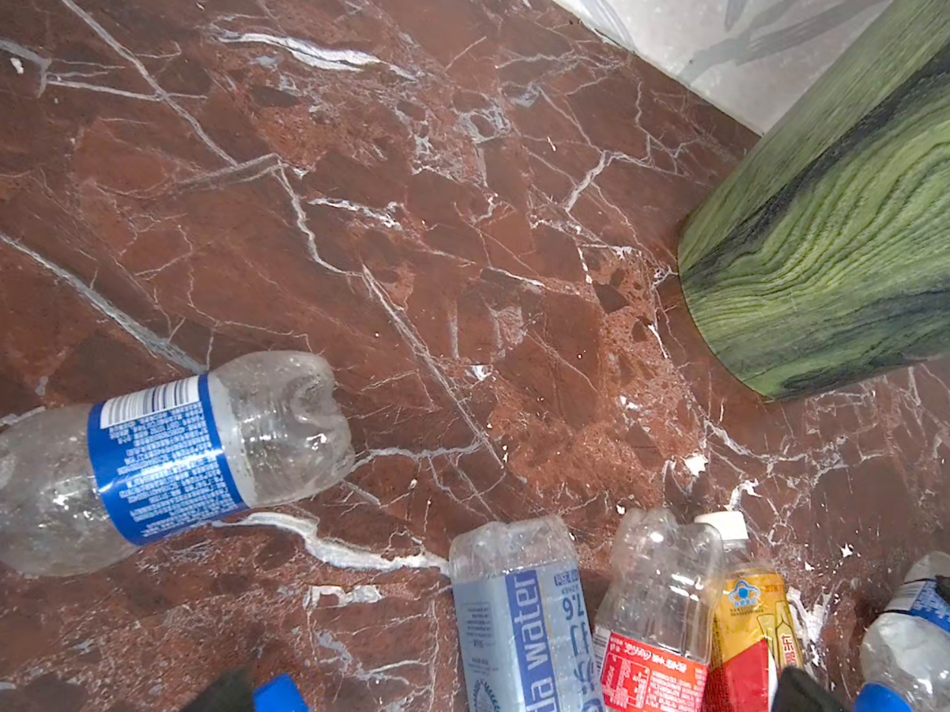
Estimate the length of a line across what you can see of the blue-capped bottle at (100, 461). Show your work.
True size ~ 5.5 cm
Edge pixels: (84, 404), (128, 554)
Size in the image = sqrt((128 - 84)**2 + (554 - 404)**2) = 156 px
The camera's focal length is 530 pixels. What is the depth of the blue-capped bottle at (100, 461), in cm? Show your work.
Depth = focal length * true size / size in the image = 530 * 5.5 / 156 = 18.7 cm
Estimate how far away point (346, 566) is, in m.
0.27
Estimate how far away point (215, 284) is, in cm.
28.2
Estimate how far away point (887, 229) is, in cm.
30.1
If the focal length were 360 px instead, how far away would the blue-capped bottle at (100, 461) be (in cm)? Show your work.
Depth = focal length * true size / size in the image = 360 * 5.5 / 156 = 12.7 cm
